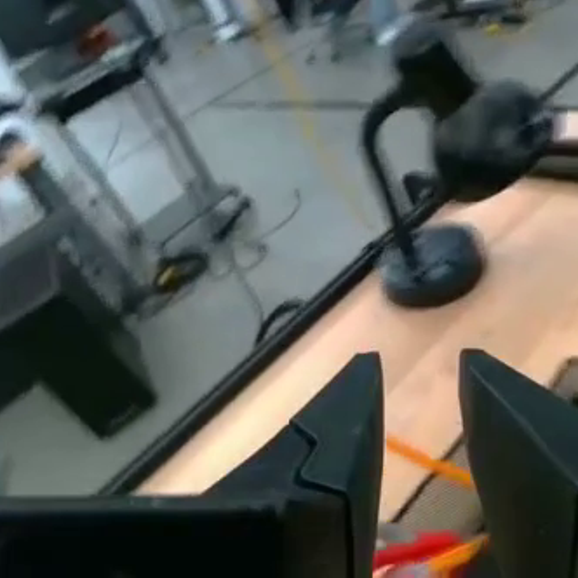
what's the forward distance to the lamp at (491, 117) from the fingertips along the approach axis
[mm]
415 mm.
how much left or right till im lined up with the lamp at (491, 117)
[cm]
10.1 cm to the right.
